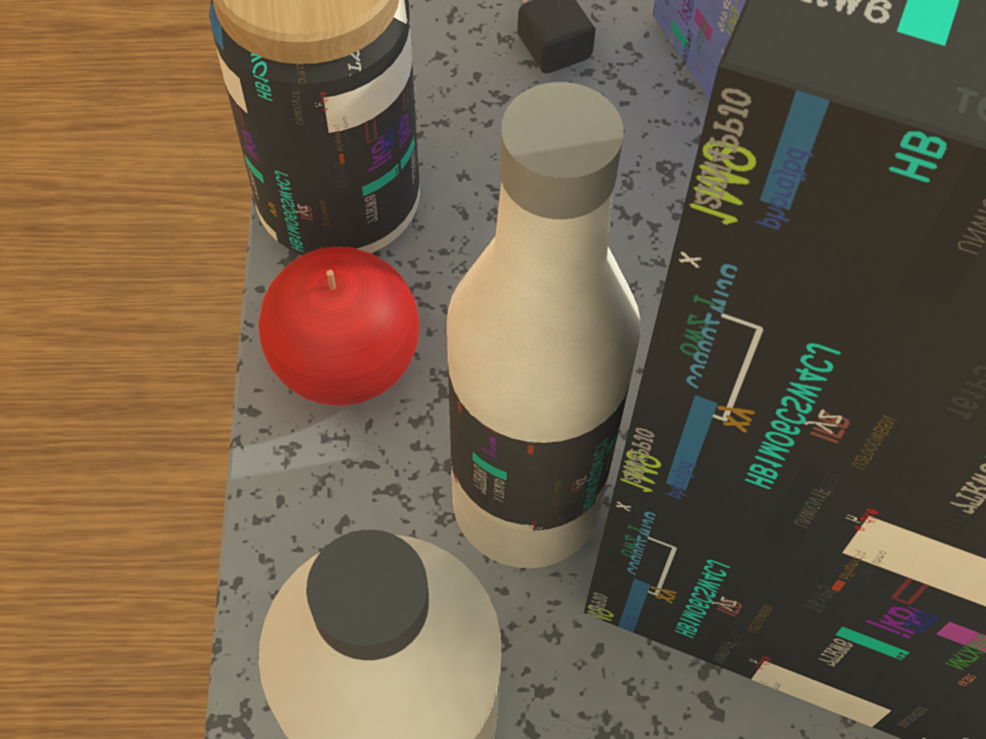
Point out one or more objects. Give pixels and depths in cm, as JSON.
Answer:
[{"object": "bottle", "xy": [542, 337], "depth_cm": 36.2}]

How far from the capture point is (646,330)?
555mm

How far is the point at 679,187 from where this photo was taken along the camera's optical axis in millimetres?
592

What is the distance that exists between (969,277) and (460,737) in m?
0.188

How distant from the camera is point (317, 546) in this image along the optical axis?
505 millimetres

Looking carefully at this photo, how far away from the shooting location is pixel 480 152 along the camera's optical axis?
0.600 metres

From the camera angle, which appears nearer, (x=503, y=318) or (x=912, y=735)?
(x=503, y=318)

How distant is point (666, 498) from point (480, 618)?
6.6 cm

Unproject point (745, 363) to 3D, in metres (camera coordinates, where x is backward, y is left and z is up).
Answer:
(-0.300, -0.059, 0.001)

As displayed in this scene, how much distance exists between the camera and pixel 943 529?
32.9cm

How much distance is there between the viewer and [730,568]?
40.3cm

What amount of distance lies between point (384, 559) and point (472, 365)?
8.2 cm

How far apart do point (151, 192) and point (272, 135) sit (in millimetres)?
1189

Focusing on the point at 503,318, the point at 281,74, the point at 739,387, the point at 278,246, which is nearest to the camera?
the point at 739,387

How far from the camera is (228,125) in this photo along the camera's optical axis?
167.6 centimetres

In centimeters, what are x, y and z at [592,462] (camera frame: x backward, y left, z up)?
(-43.0, -3.3, -3.1)

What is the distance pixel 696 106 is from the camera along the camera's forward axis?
615 mm

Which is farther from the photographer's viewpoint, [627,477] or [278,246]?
[278,246]
